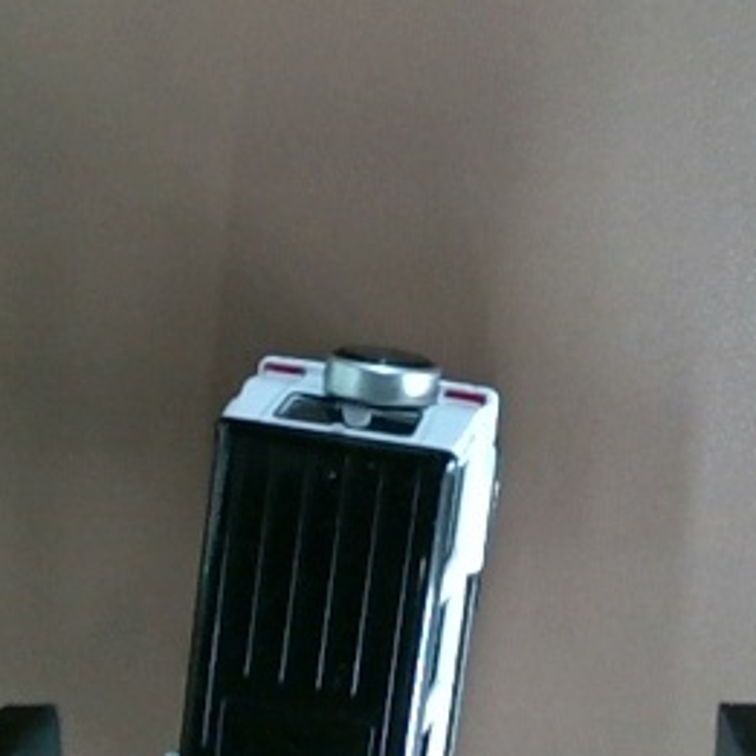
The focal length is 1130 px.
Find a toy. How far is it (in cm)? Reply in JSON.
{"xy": [351, 499], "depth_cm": 19.5}
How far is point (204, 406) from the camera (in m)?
0.246
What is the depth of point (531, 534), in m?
0.243
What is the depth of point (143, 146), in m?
0.244
